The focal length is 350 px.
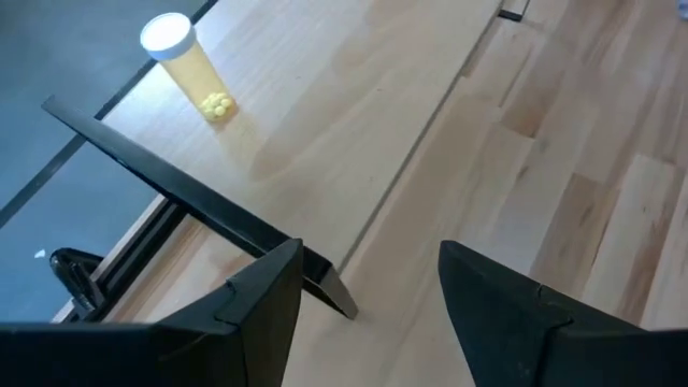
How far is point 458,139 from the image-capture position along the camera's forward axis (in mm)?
369

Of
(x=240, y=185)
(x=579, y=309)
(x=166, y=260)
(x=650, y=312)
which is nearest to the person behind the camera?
(x=579, y=309)

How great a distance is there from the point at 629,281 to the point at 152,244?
44.2 centimetres

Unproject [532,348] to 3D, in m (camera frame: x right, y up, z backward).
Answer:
(0.034, -0.028, -0.063)

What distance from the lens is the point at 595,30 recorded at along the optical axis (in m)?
0.407

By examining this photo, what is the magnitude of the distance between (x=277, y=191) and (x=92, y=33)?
2.275m

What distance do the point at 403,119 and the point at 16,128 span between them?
7.119ft

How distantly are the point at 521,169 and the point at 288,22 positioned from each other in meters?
0.258

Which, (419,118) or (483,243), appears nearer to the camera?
(419,118)

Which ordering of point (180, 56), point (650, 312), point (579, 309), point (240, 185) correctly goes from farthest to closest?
point (650, 312) > point (240, 185) > point (180, 56) > point (579, 309)

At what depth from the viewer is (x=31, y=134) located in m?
1.615

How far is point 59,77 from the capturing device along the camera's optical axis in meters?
1.739

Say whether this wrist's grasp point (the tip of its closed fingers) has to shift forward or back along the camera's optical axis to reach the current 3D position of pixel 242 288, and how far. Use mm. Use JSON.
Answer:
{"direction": "back", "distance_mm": 38}

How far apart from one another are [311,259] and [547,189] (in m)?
0.285

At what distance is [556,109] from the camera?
1.215 feet

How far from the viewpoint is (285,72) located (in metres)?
0.236

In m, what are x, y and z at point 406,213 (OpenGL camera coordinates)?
(0.060, -0.017, -0.344)

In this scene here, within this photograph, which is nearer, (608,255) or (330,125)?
(330,125)

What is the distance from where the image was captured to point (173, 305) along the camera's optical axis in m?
0.331

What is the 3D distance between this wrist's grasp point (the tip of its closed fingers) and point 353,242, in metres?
0.074

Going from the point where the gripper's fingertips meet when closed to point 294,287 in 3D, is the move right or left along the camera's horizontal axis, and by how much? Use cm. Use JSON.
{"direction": "left", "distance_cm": 2.4}

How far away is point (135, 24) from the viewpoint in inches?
72.15

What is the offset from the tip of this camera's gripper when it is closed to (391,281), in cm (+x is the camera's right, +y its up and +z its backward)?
(3.2, -5.9, -21.1)

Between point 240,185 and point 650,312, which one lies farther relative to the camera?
point 650,312

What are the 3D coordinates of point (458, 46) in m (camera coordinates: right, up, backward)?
(0.074, 0.099, -0.229)

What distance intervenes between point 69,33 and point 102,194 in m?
1.075

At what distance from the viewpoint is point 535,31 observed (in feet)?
1.365
